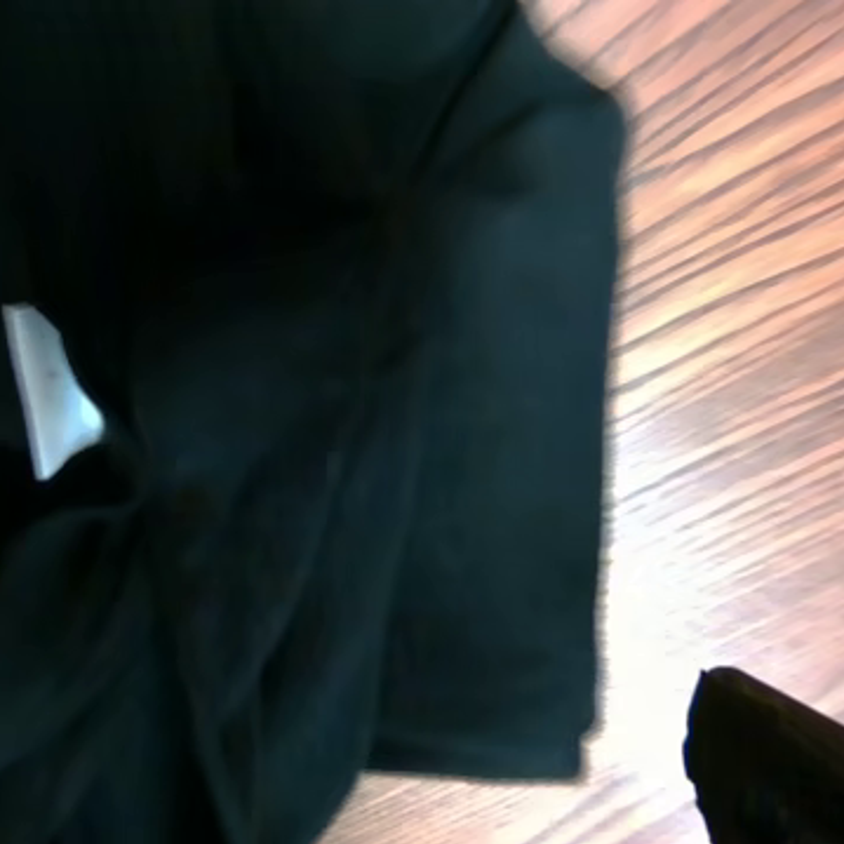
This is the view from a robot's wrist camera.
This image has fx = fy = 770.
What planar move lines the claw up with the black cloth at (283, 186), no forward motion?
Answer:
Move 0.9 centimetres left and 4.7 centimetres up.
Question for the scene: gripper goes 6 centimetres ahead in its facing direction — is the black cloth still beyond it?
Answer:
Yes.
